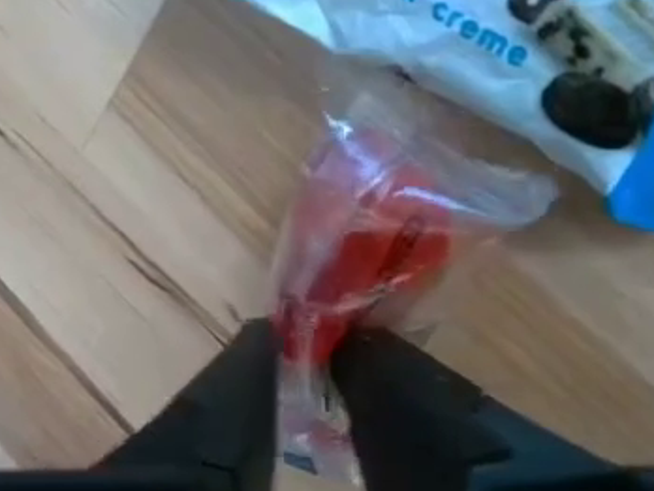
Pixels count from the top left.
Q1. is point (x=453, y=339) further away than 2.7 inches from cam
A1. yes

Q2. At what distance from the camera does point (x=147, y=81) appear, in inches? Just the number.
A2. 3.7

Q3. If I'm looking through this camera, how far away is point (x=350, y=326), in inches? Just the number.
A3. 3.6

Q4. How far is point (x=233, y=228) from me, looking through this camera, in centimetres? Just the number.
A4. 9.6

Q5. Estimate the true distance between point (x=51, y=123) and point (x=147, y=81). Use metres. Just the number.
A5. 0.021

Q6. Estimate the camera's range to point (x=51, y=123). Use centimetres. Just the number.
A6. 10.0

